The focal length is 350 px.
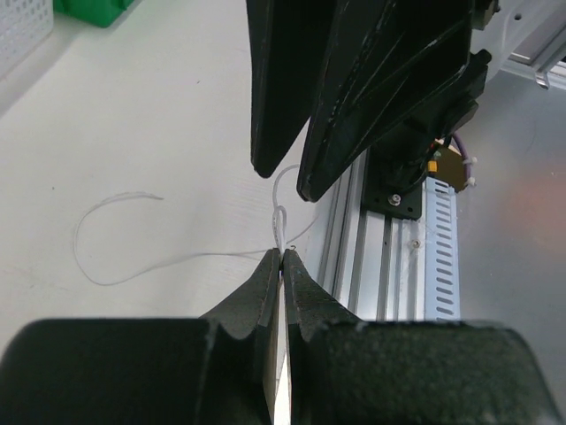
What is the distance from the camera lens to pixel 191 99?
0.42 m

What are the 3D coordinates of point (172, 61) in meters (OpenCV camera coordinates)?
(-0.146, -0.203, 0.449)

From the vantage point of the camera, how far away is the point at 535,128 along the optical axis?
0.52 meters

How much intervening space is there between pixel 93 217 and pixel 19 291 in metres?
0.09

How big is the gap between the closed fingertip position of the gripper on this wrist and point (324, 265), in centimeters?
20.9

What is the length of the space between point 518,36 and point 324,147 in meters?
0.30

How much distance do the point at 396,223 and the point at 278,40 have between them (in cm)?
30.9

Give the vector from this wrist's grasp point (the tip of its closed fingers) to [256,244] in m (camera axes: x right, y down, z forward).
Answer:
(-0.026, 0.010, 0.198)

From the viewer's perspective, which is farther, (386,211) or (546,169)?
(546,169)

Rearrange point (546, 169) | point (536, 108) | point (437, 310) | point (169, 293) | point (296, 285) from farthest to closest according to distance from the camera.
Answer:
1. point (536, 108)
2. point (546, 169)
3. point (437, 310)
4. point (169, 293)
5. point (296, 285)

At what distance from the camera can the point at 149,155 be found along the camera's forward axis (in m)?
0.37

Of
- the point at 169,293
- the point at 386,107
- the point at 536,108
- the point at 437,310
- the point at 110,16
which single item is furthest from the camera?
the point at 536,108

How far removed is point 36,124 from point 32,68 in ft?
0.29

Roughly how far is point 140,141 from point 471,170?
41.5cm

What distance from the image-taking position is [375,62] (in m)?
0.11

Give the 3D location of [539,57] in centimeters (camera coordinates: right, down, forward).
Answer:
(43.1, -27.2, 58.2)

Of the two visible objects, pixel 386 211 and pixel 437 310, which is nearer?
pixel 437 310

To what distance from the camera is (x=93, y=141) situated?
369mm

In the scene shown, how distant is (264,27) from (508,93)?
1.920ft

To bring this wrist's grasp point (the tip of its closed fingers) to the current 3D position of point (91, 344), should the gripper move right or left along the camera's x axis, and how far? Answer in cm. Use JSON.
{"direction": "left", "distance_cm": 1.7}

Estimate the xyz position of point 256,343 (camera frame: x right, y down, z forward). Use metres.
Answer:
(-0.004, 0.016, 0.045)

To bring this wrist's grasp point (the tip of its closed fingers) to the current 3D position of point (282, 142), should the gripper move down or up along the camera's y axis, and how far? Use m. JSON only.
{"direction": "up", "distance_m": 0.048}

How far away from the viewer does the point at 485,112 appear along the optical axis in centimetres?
51.8

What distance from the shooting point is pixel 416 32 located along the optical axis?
0.11 metres

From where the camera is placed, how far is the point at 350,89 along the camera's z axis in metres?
0.11

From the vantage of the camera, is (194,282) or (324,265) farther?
(324,265)

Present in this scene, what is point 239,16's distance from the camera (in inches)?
20.52
